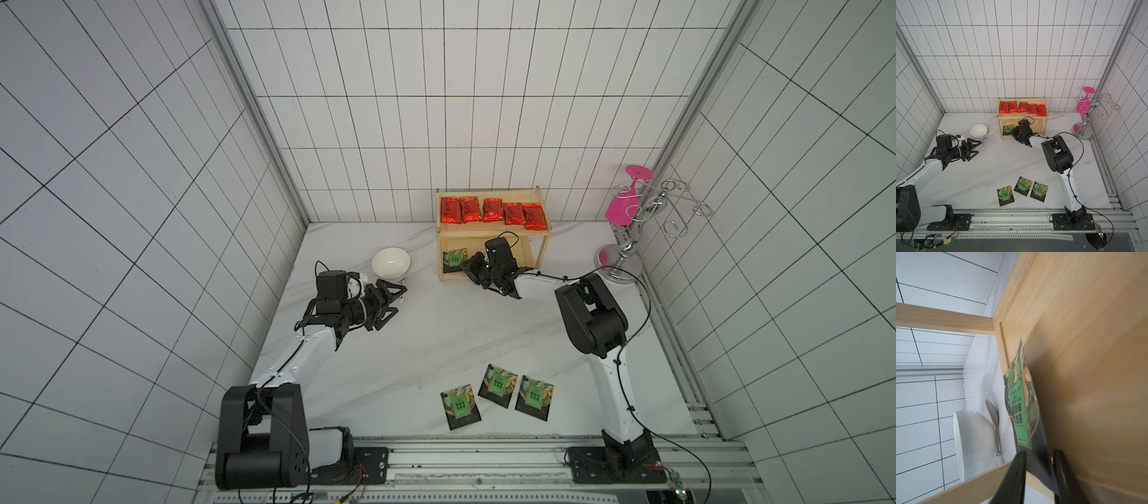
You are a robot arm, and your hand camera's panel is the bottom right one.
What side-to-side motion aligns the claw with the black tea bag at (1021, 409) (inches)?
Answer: Best guess: 0.6 in left.
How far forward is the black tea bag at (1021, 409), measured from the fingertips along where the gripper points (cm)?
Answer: Roughly 2.5 cm.
